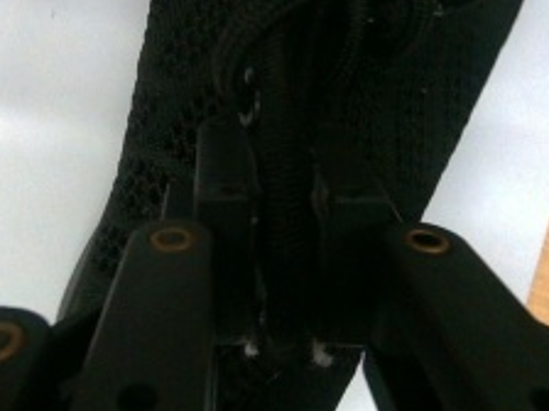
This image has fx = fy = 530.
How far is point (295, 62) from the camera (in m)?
0.10
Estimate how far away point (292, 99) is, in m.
0.10
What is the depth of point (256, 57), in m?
0.10
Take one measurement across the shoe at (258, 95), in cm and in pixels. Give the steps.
Actual span ≈ 7.9 cm
Edge pixels: (139, 65), (454, 146)
Span in the image = √((454 − 139)² + (146 − 65)²) = 325 px
